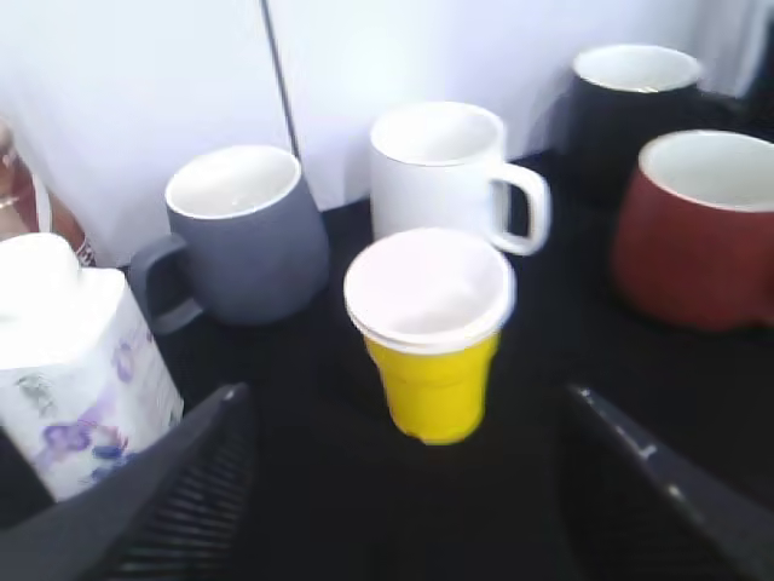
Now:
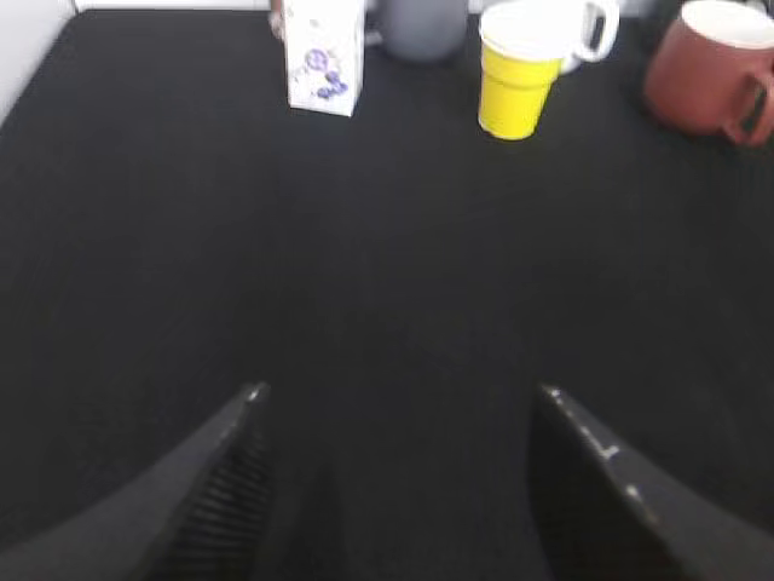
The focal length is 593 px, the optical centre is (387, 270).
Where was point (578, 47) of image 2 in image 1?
[499, 237]
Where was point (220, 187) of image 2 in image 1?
out of view
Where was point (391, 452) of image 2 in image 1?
out of view
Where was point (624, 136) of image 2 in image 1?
[630, 379]
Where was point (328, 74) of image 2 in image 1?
[97, 450]
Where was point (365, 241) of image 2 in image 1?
out of view
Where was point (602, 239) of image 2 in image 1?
out of view
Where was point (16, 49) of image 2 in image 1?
out of view
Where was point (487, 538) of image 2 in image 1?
out of view
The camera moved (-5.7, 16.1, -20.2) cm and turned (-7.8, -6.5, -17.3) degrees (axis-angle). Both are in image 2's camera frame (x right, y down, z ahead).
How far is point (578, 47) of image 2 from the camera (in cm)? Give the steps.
In image 1: (499, 237)
Lens distortion: small
Corrected for the turn = (499, 237) rotated by (7.8, 6.5, 17.3) degrees = (589, 201)
Shift in y = 201 − 47 = 154 px
Pixels from centre = 201 − 270 = -69 px
Depth = (focal length × move down − pixels from centre × move ahead) / shift = (593 × 16.1 − (-69) × (-20.2)) / 154 = (9547.3 − 1393.8) / 154 = 8153.5 / 154 = 52.9 cm
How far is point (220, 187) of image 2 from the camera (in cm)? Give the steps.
In image 1: out of view, so can't triangulate
Depth ≈ 41.9 cm
